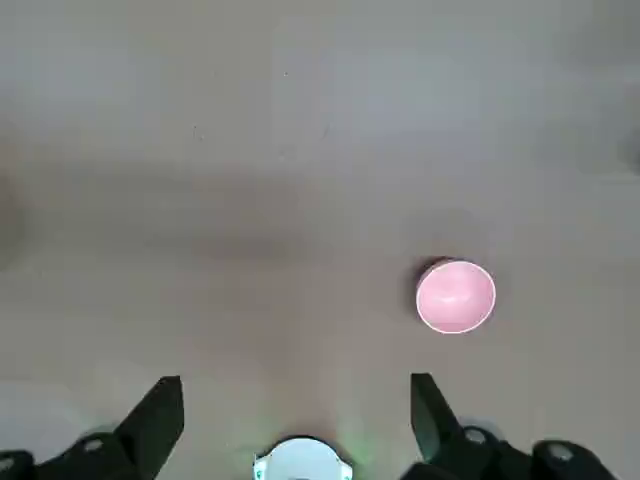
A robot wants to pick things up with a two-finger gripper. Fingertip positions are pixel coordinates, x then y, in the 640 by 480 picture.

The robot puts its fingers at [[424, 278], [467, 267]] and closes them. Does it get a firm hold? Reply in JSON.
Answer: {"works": false, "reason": "too_narrow"}

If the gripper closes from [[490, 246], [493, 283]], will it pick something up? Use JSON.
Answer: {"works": false, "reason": "finger_hits_object"}

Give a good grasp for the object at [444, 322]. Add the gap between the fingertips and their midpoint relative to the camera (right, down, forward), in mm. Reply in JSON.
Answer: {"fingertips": [[440, 253], [451, 292]], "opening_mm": 72, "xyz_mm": [200, 51, 623]}

